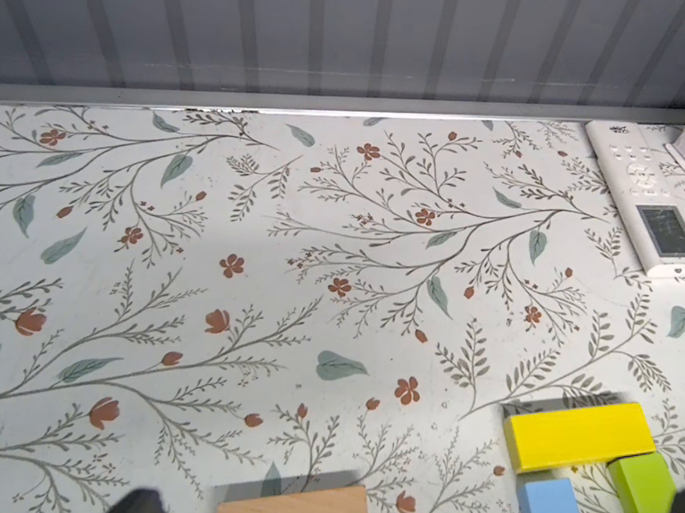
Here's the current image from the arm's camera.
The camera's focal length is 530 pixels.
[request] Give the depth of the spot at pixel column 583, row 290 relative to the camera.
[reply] 38 cm.
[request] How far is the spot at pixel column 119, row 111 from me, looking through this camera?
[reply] 44 cm.
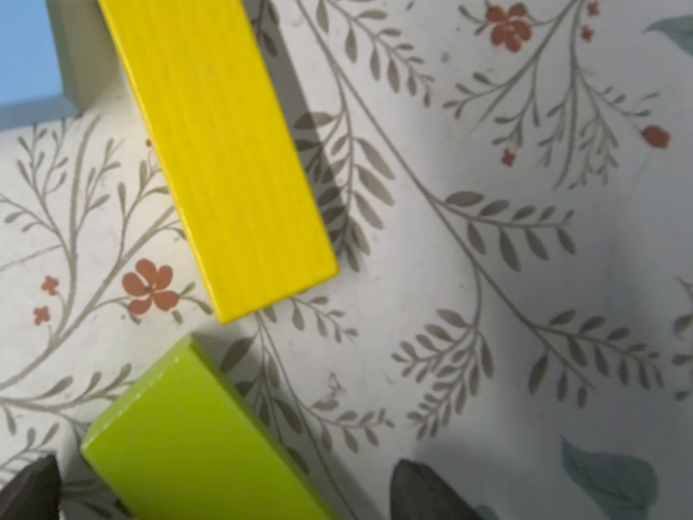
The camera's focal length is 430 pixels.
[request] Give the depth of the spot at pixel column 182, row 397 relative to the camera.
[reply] 9 cm.
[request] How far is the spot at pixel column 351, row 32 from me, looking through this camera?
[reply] 11 cm.
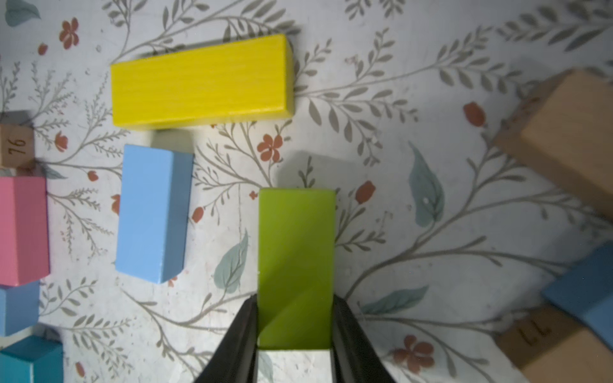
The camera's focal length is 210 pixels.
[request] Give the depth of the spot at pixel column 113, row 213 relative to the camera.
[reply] 13 cm.
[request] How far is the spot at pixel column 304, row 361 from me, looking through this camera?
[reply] 10 cm.
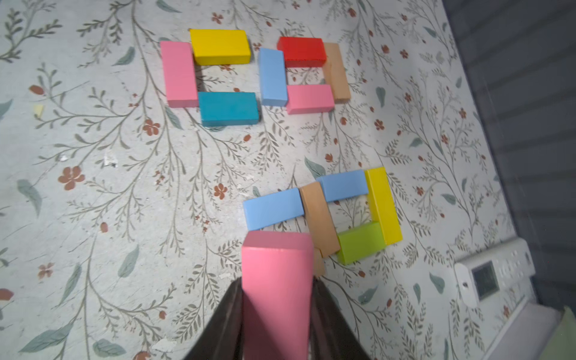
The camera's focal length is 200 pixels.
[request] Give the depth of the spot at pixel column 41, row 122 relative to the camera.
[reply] 17 cm.
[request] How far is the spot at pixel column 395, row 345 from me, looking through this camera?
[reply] 24 cm.
